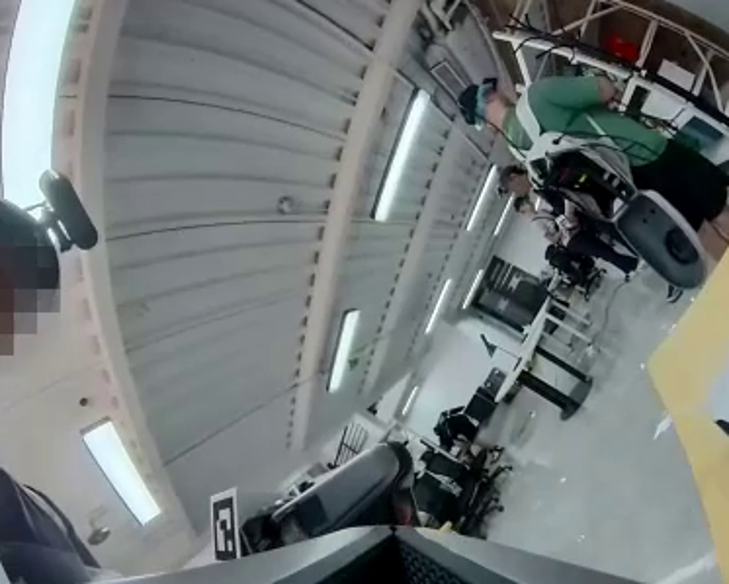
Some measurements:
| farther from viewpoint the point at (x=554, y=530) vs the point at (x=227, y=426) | the point at (x=227, y=426) |
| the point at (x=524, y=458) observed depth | 2.84 meters |
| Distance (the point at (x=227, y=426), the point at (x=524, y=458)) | 3.47 meters |
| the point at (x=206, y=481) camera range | 2.65 meters |
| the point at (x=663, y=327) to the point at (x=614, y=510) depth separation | 0.67 meters |
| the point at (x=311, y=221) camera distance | 2.71 meters |
